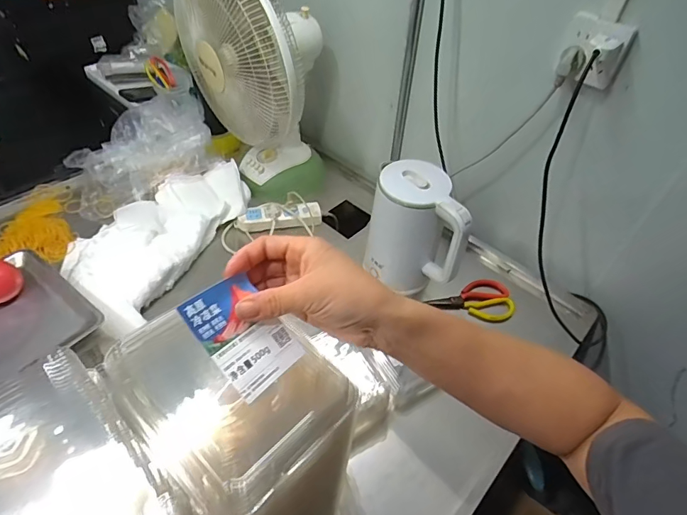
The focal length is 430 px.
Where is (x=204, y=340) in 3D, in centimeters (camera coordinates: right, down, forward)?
(-9.2, 5.5, 28.8)

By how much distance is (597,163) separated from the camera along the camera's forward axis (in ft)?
2.263

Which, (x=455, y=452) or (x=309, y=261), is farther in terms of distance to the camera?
(x=455, y=452)

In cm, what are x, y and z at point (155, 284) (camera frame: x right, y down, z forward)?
(-34.5, 5.0, 79.6)

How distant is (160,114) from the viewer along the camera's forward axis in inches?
41.61

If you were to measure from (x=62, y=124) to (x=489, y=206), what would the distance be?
4.386 ft

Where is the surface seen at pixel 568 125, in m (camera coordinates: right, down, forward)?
(0.353, -0.206, 0.666)

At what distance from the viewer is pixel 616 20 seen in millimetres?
550

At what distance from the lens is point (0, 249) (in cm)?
86.3

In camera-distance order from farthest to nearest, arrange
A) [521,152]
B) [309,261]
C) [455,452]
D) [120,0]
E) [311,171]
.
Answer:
1. [120,0]
2. [311,171]
3. [521,152]
4. [455,452]
5. [309,261]

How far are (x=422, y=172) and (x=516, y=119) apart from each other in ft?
0.590

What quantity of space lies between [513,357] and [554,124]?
1.569ft

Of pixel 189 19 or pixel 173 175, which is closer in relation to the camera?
pixel 189 19

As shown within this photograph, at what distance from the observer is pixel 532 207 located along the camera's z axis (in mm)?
804

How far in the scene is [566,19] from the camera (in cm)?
58.5

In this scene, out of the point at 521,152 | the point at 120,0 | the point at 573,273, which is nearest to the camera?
the point at 521,152

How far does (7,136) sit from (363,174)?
1145 millimetres

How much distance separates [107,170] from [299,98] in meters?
0.506

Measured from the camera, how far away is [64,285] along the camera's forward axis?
0.711 metres

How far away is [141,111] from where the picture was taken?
1066 millimetres

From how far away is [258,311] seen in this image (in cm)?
30.6

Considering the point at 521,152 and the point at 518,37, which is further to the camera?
the point at 521,152

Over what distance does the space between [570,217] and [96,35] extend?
1466mm
